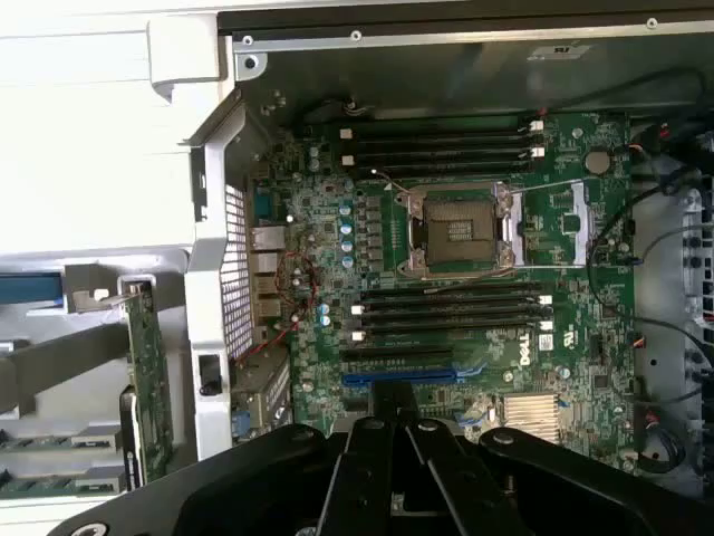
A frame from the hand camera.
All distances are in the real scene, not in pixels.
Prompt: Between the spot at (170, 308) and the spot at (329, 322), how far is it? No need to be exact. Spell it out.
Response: fourteen centimetres

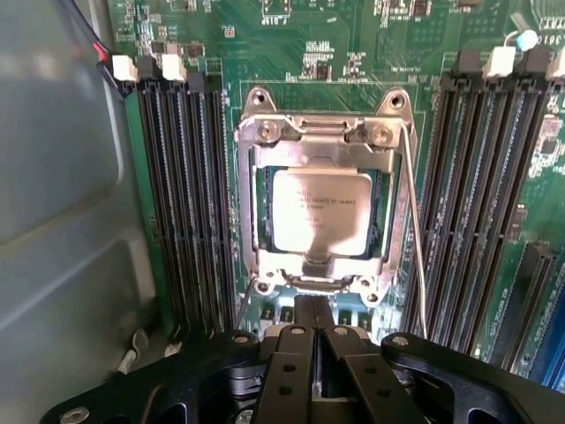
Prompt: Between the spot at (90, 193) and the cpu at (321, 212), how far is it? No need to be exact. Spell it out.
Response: ten centimetres

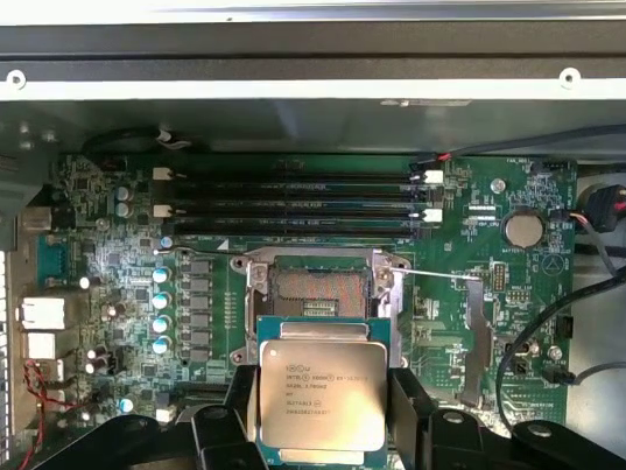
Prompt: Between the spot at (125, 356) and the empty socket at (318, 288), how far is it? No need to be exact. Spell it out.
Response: thirteen centimetres

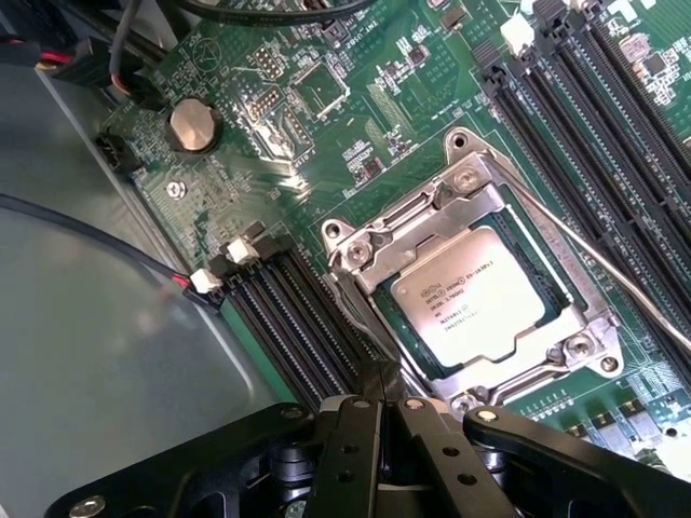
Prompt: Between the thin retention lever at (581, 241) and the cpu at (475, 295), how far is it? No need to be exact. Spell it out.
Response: four centimetres

